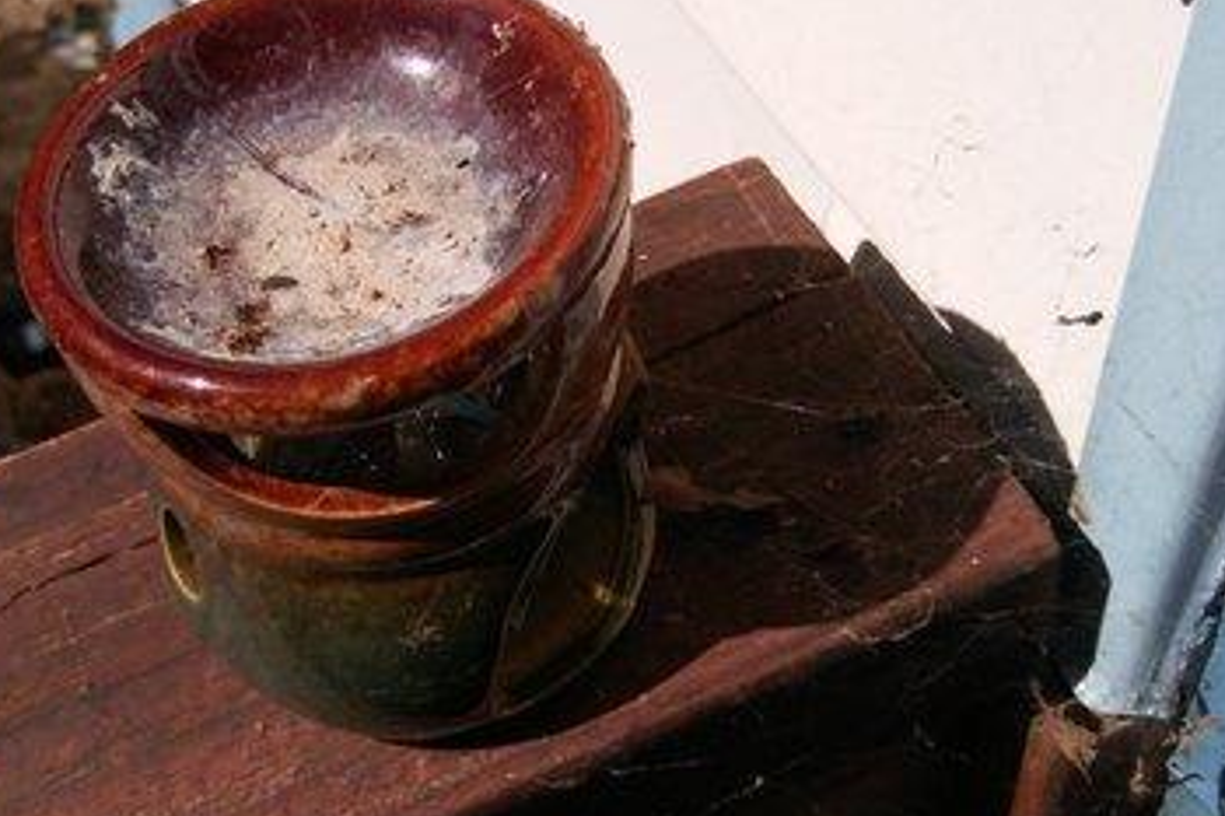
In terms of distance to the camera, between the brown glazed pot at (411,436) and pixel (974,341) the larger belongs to pixel (974,341).
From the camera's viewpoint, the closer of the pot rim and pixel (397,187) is the pot rim.
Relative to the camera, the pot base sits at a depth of 44.9cm.
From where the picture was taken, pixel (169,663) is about 49.8cm away.
